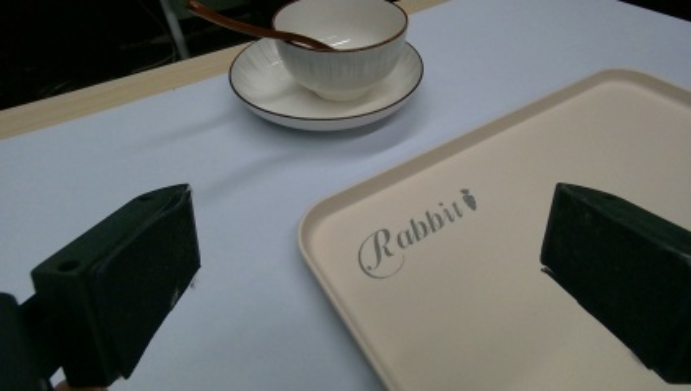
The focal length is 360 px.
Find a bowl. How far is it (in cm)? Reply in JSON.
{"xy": [360, 26], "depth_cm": 33.7}
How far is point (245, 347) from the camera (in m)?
0.191
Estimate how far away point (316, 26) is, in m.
0.335
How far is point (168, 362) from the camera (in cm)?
18.6
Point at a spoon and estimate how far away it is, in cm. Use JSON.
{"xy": [245, 28], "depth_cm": 24.1}
